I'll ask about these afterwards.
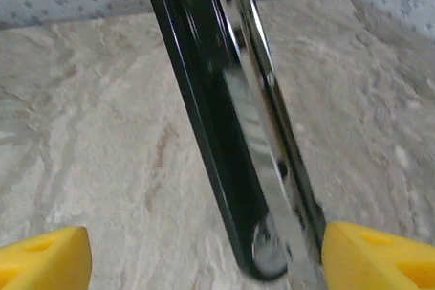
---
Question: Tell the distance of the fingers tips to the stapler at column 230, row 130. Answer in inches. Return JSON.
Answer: {"estimate_in": 2.5}

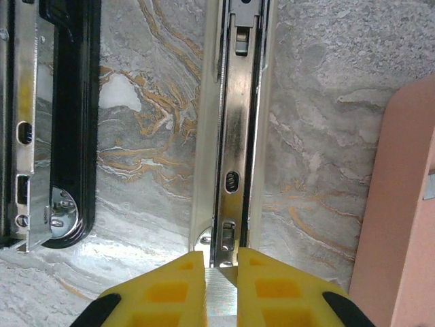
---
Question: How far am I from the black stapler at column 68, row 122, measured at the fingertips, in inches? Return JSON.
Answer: {"estimate_in": 3.8}

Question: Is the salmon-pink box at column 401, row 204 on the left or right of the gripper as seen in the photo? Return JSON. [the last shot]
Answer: {"estimate": "right"}

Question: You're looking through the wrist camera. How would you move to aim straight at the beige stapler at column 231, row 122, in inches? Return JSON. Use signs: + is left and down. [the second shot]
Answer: {"left_in": -0.2, "down_in": -1.6}

